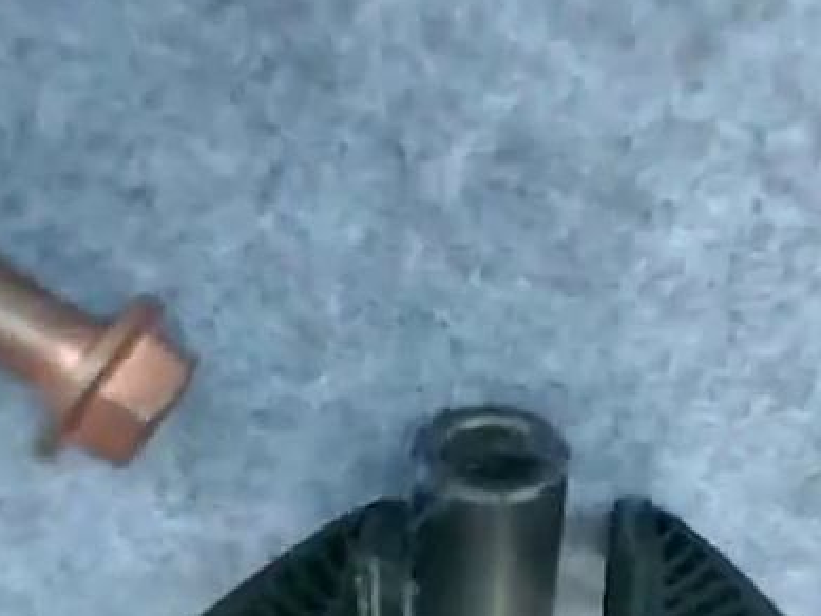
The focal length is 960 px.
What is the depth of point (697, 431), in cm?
11.6
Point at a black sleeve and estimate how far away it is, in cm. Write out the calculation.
Location: (486, 589)
Edge pixels: (411, 555), (558, 565)
Size in pixels = sqrt((558 - 411)^2 + (565 - 555)^2) = 147 px
True size ≈ 1.7 cm
Depth = focal length * true size / size in pixels = 960 * 1.7 / 147 = 11.1 cm
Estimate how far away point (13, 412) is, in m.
0.11
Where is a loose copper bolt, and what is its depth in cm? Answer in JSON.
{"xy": [43, 342], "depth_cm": 9.9}
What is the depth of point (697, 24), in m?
0.09
